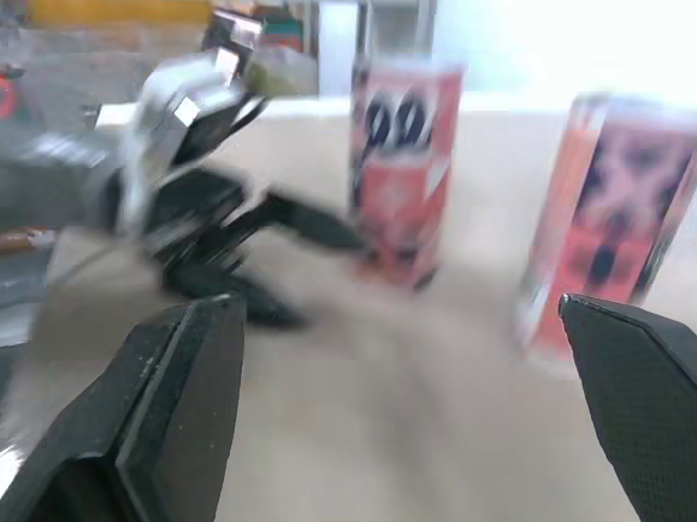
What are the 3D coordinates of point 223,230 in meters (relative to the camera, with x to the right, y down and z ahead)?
(-0.070, -0.017, 0.264)

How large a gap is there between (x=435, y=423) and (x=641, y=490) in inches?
6.90

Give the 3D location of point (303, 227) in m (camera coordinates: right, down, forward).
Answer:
(-0.028, -0.021, 0.298)

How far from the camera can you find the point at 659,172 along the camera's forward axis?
20.8cm

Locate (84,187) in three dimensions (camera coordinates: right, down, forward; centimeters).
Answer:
(-14.2, -4.0, 25.4)

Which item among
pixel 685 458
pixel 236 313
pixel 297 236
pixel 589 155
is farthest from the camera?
pixel 297 236

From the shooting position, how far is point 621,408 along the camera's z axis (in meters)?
0.079

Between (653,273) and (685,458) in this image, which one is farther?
(653,273)

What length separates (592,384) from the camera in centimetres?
8.9

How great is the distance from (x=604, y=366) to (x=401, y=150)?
0.712 ft

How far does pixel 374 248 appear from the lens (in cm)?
31.9

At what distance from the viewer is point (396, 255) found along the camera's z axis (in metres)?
0.317

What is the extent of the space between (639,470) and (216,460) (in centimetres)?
6.8

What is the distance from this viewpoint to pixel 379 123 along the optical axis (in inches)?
10.98

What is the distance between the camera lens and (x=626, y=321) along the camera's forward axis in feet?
0.265

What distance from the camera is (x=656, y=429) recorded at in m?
0.069

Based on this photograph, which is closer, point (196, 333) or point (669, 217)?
point (196, 333)

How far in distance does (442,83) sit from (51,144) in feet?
0.706

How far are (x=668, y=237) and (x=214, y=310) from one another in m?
0.232

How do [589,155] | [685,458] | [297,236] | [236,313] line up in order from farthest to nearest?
1. [297,236]
2. [589,155]
3. [236,313]
4. [685,458]

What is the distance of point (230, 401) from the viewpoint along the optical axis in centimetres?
8.7

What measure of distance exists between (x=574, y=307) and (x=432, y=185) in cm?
20.7
